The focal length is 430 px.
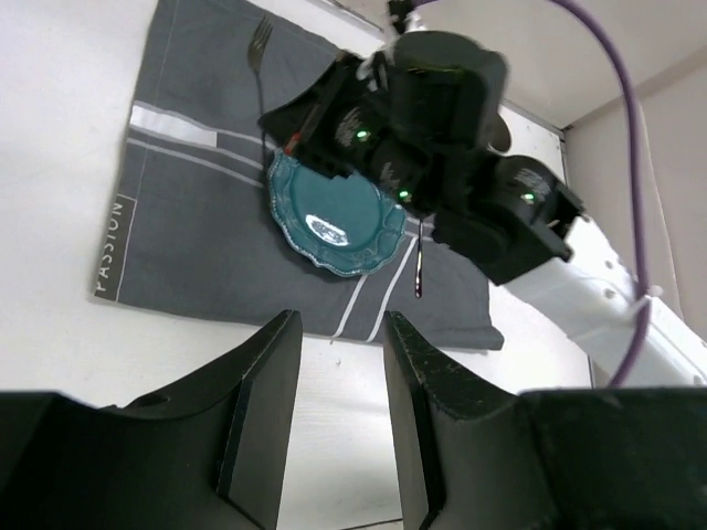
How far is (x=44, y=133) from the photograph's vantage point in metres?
0.401

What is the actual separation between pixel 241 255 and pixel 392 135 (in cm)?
24.1

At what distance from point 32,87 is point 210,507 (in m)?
0.487

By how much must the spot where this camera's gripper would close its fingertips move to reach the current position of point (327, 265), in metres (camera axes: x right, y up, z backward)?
(-0.029, 0.023, -0.371)

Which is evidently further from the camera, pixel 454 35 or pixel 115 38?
pixel 115 38

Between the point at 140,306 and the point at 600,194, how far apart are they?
0.902 metres

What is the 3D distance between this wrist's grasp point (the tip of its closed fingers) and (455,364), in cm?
6.2

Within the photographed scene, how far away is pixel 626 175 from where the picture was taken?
87.4 centimetres

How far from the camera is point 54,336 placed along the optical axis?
1.222 feet

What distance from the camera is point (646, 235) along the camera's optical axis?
2.708 feet

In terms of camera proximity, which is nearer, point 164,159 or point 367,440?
point 164,159

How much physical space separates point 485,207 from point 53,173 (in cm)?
38.7

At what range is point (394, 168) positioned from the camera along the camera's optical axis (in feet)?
1.028

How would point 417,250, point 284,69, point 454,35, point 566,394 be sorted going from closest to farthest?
point 566,394 → point 454,35 → point 284,69 → point 417,250

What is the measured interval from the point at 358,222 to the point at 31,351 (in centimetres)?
37.5

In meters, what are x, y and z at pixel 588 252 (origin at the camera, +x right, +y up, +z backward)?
(0.155, 0.013, -0.288)

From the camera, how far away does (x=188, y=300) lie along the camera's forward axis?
43.8 cm

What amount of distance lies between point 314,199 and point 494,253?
30.9cm

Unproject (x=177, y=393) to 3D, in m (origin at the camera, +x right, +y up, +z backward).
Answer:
(-0.033, -0.022, -0.078)

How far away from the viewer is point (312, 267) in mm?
527

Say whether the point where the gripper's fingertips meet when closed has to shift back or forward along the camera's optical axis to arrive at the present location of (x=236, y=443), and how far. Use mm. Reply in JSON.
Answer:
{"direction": "back", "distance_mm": 76}

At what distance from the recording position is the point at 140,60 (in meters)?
0.466

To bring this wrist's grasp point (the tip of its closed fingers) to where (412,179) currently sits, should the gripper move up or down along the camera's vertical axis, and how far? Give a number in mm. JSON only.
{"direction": "up", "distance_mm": 81}

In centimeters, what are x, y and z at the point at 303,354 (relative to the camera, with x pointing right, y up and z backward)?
(-6.2, -9.7, -49.9)

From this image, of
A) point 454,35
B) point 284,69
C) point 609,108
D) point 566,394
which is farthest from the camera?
point 609,108

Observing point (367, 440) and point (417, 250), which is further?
point (417, 250)

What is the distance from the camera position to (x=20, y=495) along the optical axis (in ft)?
0.106
